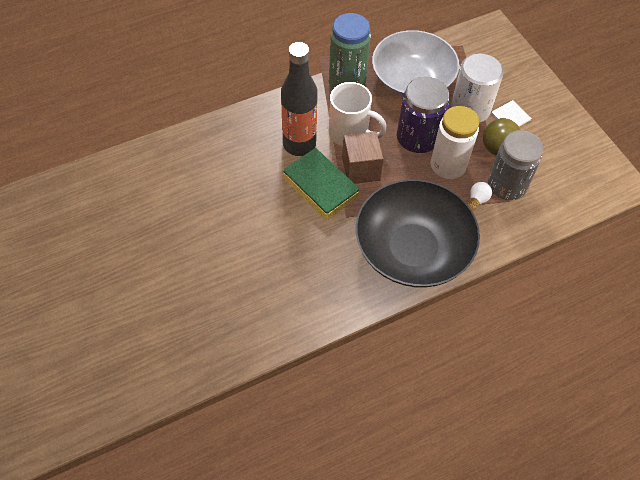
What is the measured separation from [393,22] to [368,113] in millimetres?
1638

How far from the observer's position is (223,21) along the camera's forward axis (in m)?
2.778

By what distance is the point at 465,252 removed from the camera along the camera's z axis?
1.205 meters

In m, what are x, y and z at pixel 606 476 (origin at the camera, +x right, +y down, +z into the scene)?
(0.752, 0.620, 1.967)

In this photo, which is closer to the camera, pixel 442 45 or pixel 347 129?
pixel 347 129

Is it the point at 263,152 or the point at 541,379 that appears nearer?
the point at 263,152

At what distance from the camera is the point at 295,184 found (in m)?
1.271

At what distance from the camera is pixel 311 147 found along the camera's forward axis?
4.331 ft

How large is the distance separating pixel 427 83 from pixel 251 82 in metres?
1.467

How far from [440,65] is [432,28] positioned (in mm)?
1444

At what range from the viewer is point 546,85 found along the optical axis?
142.3 centimetres

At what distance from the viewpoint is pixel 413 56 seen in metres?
1.441

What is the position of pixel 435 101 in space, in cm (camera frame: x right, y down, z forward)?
(19.0, -22.8, 123.6)

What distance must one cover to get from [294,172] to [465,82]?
33.4 cm

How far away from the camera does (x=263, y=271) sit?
1.209m

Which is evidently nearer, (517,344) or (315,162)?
(315,162)

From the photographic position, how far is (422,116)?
1.244 m
